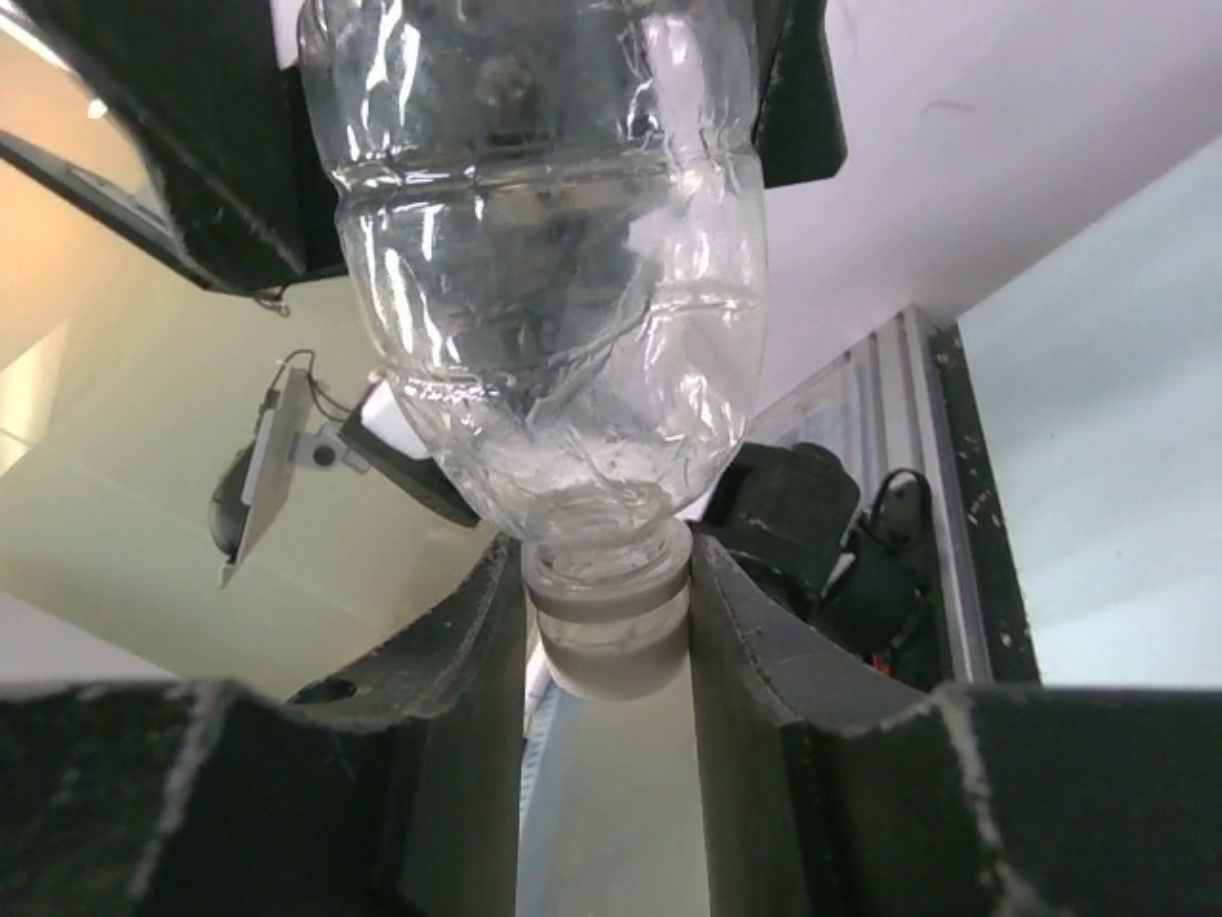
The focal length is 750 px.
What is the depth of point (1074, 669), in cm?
35.2
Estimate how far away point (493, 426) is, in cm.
11.2
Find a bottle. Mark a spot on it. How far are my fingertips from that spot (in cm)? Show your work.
Where the fingertips would meet: pixel (613, 547), depth ≈ 14.9 cm
Bottle: pixel (541, 163), depth ≈ 9.8 cm
Ahead = object depth − fingertip depth = 9.8 − 14.9 = -5.1 cm
Right of the fingertips ≈ -0.9 cm
Down from the fingertips ≈ -5.6 cm
Distance = √(ahead² + right² + down²) = √((-5.1)² + (-0.9)² + (-5.6)²) = 7.6 cm
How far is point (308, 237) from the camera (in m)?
0.146
